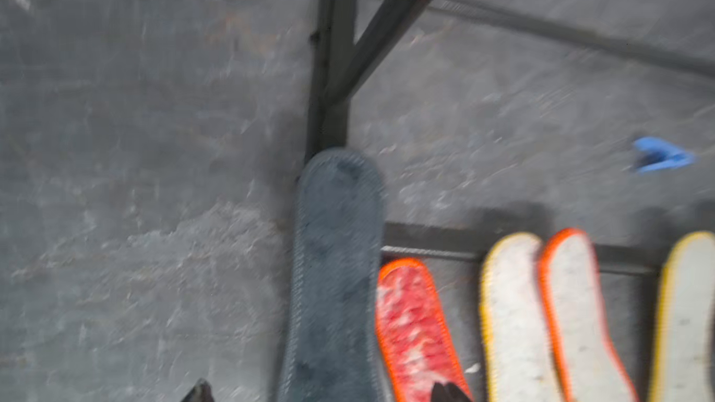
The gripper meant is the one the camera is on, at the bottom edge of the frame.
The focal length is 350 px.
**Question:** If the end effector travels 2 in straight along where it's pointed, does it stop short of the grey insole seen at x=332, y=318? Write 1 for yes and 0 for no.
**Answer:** 1

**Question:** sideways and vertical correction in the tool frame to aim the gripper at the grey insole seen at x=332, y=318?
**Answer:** right by 0.3 in and down by 2.9 in

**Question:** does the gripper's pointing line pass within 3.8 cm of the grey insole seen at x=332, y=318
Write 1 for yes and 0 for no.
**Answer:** 0

